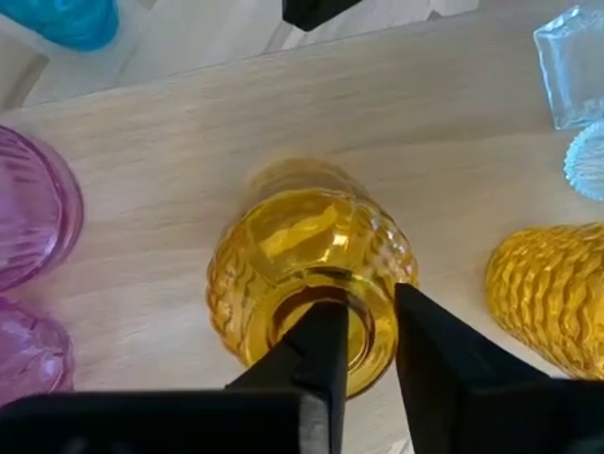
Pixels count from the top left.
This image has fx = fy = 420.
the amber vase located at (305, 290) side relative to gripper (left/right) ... Left
